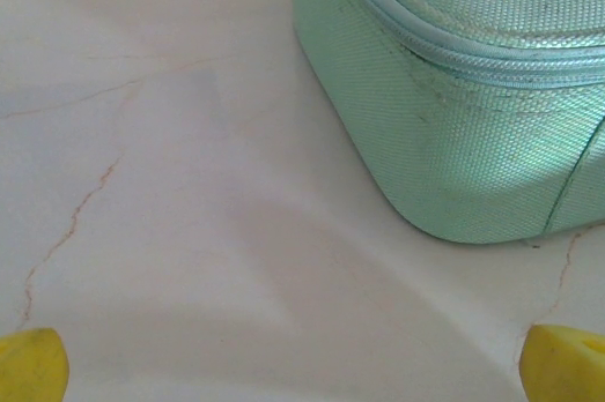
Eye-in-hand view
wrist view, fingers at the green case @ (469, 56), up or down? Up
In the photo, does the green case @ (469, 56) appear to the left of the hand? True or false? False
